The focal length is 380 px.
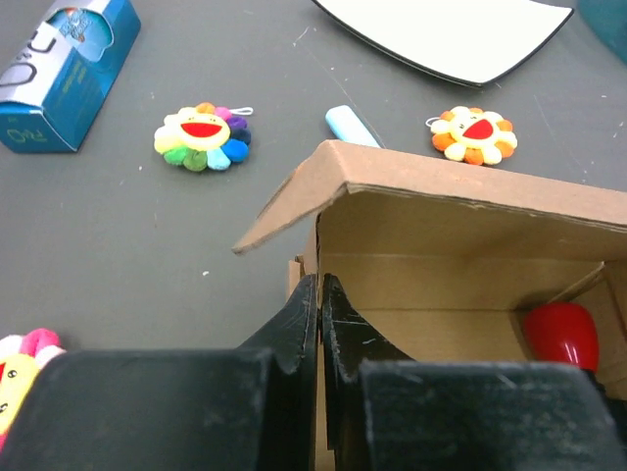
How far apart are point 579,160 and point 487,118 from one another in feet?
0.301

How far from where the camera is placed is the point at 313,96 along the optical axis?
348mm

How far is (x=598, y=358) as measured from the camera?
0.679ft

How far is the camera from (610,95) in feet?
1.266

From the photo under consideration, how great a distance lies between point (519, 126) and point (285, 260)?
0.255m

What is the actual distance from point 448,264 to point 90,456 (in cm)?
19.1

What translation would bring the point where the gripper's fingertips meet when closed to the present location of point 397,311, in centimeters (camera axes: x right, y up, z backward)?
(4.6, -2.5, -7.8)

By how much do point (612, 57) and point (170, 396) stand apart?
566 mm

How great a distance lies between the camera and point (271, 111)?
0.333 meters

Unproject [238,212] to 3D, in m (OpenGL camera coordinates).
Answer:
(-0.057, 0.017, -0.271)

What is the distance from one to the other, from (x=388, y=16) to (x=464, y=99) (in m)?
0.132

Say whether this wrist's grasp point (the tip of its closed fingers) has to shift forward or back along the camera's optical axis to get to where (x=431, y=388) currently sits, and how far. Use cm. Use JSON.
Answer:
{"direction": "back", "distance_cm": 11.7}

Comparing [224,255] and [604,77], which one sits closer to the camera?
[224,255]

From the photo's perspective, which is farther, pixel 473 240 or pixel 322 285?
pixel 473 240

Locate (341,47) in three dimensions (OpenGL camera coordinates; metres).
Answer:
(0.024, 0.196, -0.396)

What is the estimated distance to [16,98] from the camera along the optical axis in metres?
0.252

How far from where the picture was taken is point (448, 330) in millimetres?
227

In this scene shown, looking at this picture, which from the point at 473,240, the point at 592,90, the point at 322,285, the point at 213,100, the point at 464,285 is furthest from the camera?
the point at 592,90

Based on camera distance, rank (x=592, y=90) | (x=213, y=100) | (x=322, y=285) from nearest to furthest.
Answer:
(x=322, y=285) → (x=213, y=100) → (x=592, y=90)

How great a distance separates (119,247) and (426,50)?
330 millimetres

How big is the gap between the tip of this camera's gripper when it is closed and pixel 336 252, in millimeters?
38

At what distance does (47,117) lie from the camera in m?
0.260

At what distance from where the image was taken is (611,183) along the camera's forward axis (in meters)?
0.315

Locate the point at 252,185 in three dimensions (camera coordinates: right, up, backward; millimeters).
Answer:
(-49, 37, -285)

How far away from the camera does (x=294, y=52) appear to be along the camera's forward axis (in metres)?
0.385

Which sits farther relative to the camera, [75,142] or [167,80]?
[167,80]

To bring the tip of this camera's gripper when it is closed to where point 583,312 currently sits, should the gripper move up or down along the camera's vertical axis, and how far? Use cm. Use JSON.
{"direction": "down", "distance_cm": 2.4}
